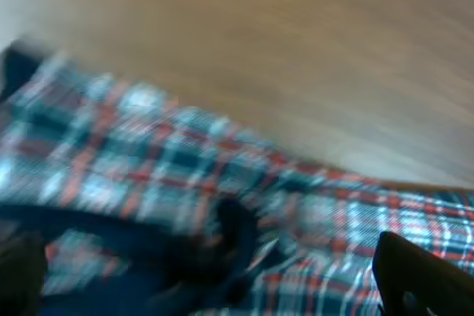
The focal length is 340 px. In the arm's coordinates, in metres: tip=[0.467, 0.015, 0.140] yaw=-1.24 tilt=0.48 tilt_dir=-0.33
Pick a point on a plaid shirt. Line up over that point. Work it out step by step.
Plaid shirt: at (170, 174)
Going straight down, the gripper lands at: (145, 158)
Gap right in the image ≈ 0.018 m
Gap up in the image ≈ -0.012 m
Image right, in the arm's axes = (cos(yaw), sin(yaw)) = (cos(-1.24), sin(-1.24)) = (0.325, -0.946)
Image up, in the arm's axes = (-sin(yaw), cos(yaw)) = (0.946, 0.325)
Move = gap right * image right + gap up * image up = 0.018 * (0.325, -0.946) + (-0.012) * (0.946, 0.325) = (-0.006, -0.021) m
Goal = tip + move = (0.467, 0.015) + (-0.006, -0.021) = (0.461, -0.006) m
Length of the move = sqrt((-0.006)^2 + (-0.021)^2) = 0.022 m
Lined up already (within 0.02 m)? 0.022 >= 0.02, so no
